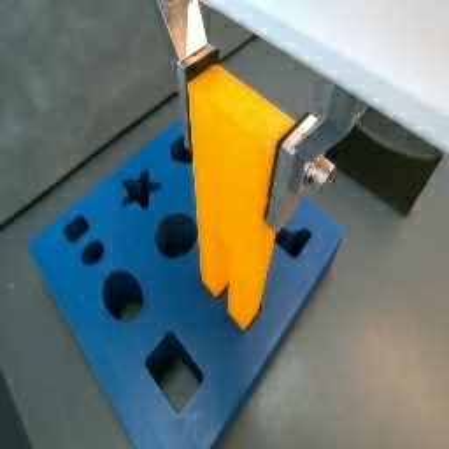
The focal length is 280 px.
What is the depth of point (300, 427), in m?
0.23
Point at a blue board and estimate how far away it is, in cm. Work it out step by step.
Pixel: (128, 249)
Endpoints: (57, 220), (273, 354)
Span in the image = √((273 - 57)² + (354 - 220)²) = 254 px
Physical span ≈ 23.7 cm
Distance from the camera = focal length × physical span / span in the image = 280 × 23.7 / 254 = 26.1 cm
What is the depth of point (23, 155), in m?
0.35
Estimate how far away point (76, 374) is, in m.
0.26
